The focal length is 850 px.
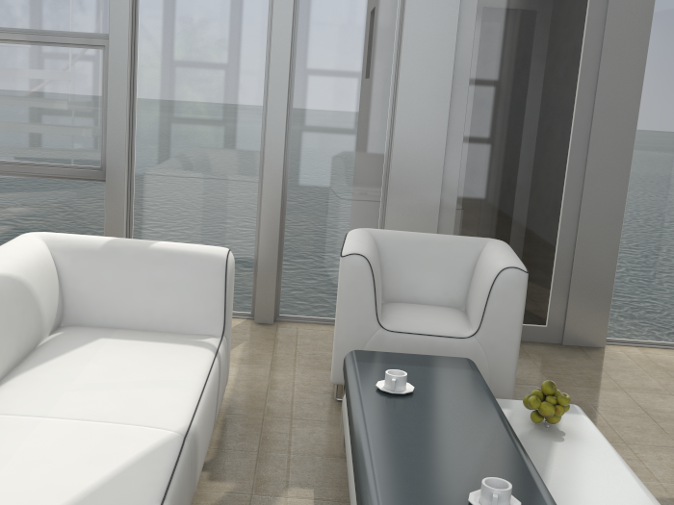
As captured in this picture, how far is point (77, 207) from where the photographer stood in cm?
503

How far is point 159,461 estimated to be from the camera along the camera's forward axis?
2.32 meters

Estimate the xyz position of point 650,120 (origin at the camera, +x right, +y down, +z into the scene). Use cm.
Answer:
(178, -75, 502)

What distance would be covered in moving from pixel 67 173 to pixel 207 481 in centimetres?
257

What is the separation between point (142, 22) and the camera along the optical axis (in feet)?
15.9

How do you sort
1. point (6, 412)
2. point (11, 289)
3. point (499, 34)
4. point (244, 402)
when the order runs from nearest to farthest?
point (6, 412) < point (11, 289) < point (244, 402) < point (499, 34)

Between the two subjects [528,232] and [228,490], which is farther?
[528,232]

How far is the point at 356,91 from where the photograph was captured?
4.94 metres

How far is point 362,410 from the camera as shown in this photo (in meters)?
2.79

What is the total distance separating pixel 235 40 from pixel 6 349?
2.62m

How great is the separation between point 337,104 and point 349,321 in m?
1.63

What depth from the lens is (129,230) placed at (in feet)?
16.6

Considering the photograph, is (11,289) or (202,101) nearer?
(11,289)

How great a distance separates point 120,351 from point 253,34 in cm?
238

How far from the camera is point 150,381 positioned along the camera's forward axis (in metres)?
2.89

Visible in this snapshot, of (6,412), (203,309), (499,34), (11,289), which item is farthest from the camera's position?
(499,34)

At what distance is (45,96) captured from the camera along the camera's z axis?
193 inches

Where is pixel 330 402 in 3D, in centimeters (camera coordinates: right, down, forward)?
(-3, 69, 390)

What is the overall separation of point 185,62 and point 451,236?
185 cm

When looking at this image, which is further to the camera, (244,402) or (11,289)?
(244,402)

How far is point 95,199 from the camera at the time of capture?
5.02 m

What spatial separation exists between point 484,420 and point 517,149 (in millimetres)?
2500

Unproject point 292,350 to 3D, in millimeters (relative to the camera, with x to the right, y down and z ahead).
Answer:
(-243, 531, 4611)
